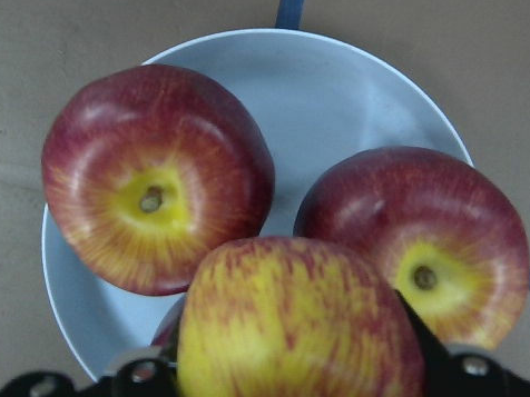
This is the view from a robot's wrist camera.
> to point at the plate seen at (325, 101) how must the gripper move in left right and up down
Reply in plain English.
Adjust 17mm to the right and 64mm up.
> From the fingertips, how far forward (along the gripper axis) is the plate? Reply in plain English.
Around 64mm to go.
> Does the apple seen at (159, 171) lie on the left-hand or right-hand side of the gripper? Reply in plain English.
My answer: left.
